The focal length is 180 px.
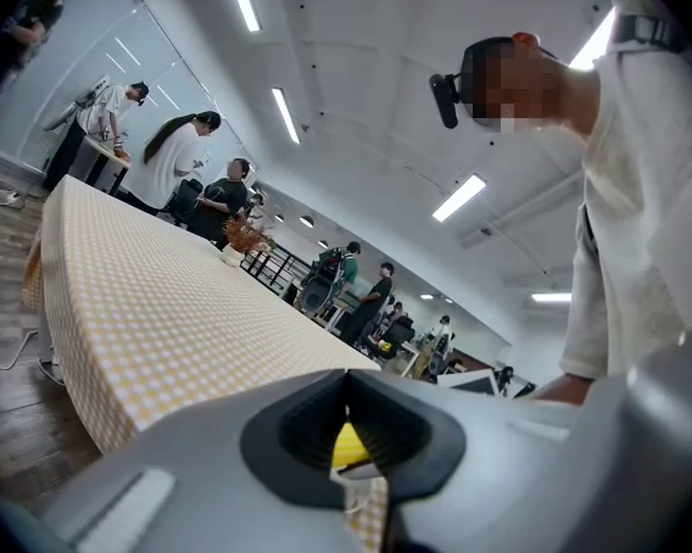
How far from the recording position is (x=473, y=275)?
3.894 meters

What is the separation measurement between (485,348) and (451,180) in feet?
15.617

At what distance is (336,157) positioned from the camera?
4.136 meters

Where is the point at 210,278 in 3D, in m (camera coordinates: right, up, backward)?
(-0.448, -0.006, -0.523)

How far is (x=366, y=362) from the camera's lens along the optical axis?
76.9cm

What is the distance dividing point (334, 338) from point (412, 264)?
351.7 centimetres

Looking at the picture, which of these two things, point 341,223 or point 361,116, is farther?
point 341,223

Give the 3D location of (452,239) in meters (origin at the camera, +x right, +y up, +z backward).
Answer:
(2.506, 0.872, -3.956)

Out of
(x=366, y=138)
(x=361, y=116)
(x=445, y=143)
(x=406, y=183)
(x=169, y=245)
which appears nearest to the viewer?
(x=169, y=245)

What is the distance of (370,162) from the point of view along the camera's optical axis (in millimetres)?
3730

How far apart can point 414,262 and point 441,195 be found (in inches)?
60.22

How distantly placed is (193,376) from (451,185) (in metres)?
3.985

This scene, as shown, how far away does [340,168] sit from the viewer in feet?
13.510

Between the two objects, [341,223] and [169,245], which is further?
[341,223]

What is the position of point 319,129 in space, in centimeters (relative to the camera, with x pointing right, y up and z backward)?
(-55.1, 319.9, -335.0)

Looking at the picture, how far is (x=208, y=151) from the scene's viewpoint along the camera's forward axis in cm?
253.7

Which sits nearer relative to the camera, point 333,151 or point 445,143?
point 445,143

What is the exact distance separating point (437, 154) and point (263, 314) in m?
3.512

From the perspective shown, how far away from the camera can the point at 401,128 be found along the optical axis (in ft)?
8.373

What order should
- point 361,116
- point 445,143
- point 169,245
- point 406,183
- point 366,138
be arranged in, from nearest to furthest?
point 169,245
point 445,143
point 361,116
point 366,138
point 406,183

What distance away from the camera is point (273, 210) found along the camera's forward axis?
19.464ft

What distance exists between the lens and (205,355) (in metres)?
0.244

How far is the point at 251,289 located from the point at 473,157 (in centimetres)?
333.9
